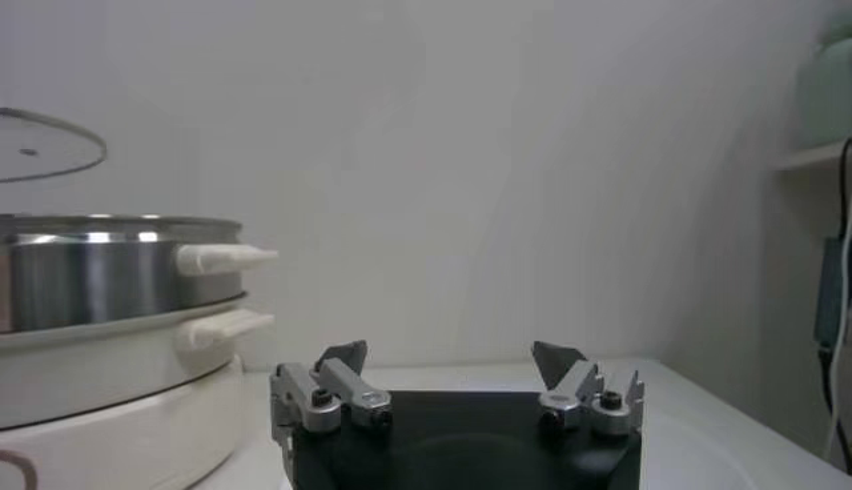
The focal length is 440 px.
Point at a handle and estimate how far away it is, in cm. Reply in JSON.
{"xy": [203, 258], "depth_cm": 33.0}
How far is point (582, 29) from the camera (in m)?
0.684
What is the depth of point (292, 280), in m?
0.699
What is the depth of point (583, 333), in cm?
70.3
